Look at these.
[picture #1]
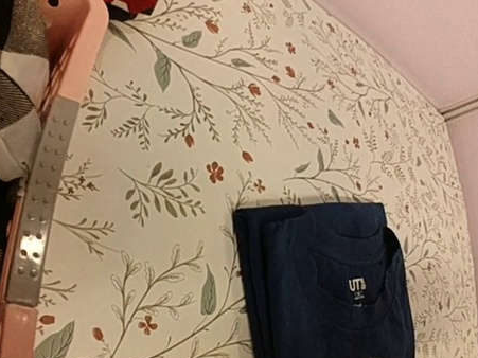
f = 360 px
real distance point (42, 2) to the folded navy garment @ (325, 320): 30 cm
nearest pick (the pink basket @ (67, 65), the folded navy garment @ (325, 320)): the pink basket
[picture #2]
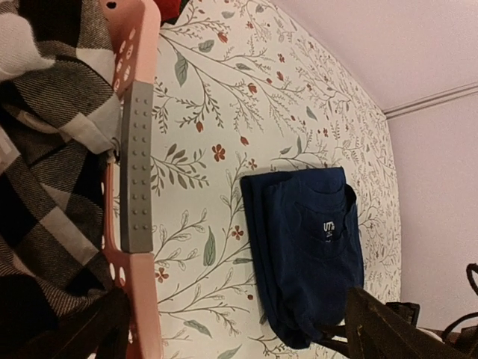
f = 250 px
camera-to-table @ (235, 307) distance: 22 cm
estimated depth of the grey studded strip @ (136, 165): 10 cm
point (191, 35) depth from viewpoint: 25 cm
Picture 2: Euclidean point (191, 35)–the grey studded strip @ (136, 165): 21 cm
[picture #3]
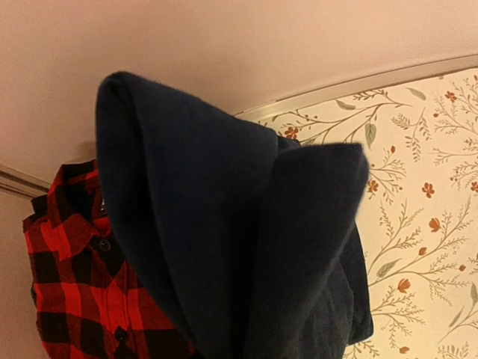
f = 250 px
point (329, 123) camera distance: 28 cm
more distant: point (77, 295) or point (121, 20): point (77, 295)
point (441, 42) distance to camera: 23 cm
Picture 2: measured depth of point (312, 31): 47 cm
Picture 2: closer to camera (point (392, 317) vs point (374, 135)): point (392, 317)
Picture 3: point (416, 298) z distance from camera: 20 cm
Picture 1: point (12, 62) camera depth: 14 cm
